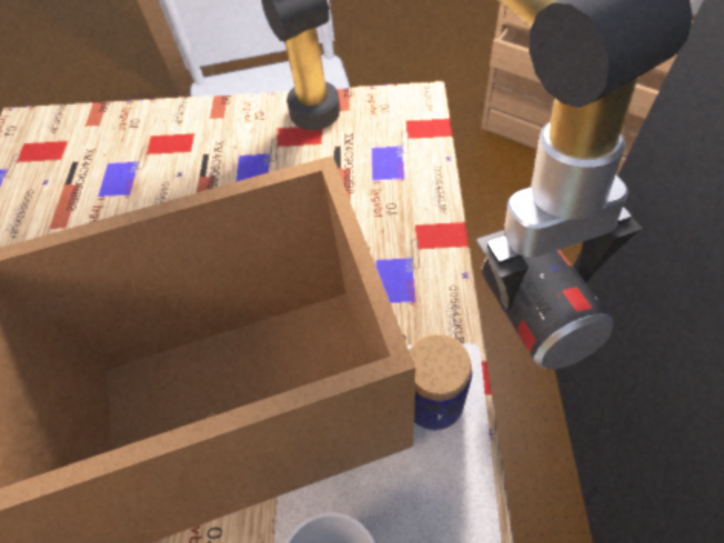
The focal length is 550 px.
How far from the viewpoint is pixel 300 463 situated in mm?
469

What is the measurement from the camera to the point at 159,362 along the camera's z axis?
2.025 ft

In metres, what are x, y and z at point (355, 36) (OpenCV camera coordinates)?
(-0.025, -1.026, 2.362)

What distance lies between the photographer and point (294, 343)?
2.022 ft

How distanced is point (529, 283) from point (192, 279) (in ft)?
1.017

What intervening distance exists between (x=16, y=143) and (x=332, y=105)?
46.7cm

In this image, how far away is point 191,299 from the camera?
21.85 inches

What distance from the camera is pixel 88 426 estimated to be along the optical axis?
536mm

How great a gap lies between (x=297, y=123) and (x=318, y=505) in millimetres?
503

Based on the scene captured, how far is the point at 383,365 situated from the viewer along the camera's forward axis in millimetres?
367

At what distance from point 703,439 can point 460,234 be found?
500mm

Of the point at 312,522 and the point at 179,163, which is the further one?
the point at 179,163

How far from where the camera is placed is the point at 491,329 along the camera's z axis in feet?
5.321

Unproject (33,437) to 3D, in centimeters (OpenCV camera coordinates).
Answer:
(-25.4, 12.8, 44.1)

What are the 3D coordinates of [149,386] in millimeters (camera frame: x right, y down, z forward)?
(-226, 123, 603)

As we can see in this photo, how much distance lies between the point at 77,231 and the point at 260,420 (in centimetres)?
22.1

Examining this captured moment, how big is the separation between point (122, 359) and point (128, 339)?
4.2 centimetres

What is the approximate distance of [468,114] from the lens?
2.077 meters

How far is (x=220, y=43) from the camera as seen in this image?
1.491m
